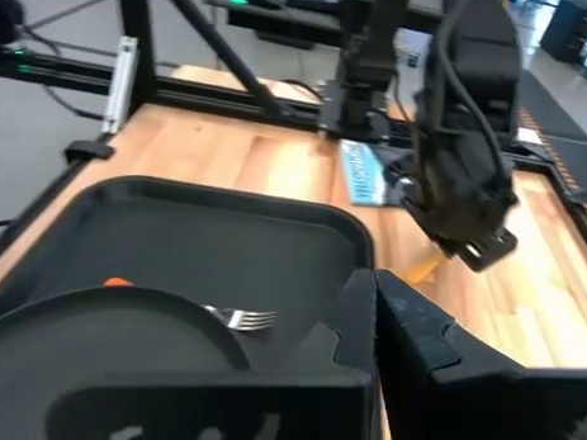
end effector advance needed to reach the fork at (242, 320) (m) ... 0.249
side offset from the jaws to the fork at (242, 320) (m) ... left by 0.104
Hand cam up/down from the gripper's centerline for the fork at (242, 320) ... down
